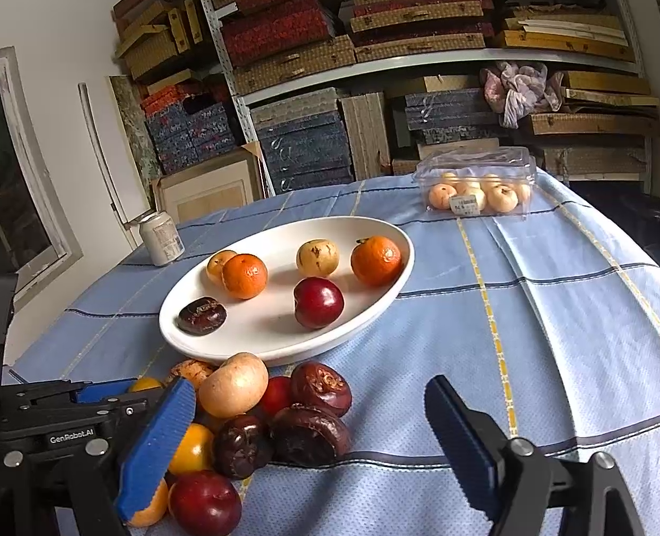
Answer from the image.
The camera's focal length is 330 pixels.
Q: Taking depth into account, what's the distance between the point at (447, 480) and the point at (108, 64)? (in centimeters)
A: Straight line: 208.9 centimetres.
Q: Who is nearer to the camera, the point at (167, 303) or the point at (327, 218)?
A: The point at (167, 303) is closer to the camera.
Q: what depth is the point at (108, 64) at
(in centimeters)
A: Approximately 122.6 centimetres.
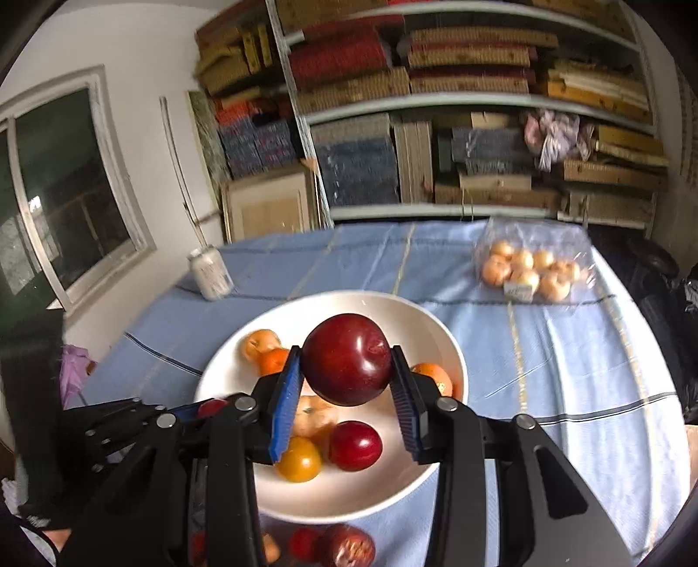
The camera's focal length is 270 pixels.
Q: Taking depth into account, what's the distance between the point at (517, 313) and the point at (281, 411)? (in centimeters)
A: Straight line: 30.6 centimetres.
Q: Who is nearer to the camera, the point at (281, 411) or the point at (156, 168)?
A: The point at (281, 411) is closer to the camera.
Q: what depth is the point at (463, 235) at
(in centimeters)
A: Approximately 45.1 centimetres.
